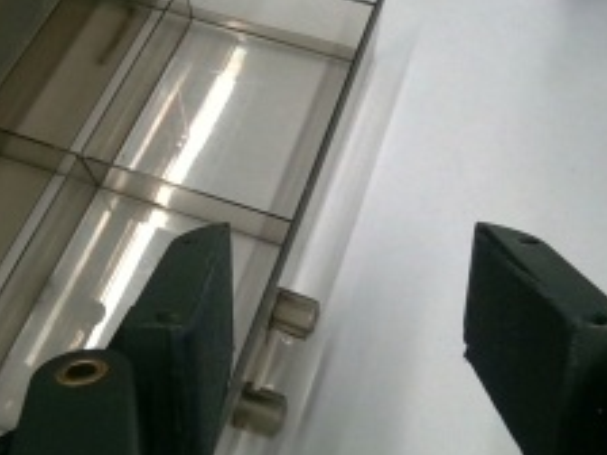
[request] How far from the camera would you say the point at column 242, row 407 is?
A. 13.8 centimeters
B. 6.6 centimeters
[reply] A
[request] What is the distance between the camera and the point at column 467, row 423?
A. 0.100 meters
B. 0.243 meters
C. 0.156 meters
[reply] C
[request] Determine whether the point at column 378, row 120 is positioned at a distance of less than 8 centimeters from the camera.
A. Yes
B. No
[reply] B
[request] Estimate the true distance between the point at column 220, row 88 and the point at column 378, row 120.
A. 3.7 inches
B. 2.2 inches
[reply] B
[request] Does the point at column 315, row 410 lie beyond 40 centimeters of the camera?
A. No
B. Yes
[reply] A
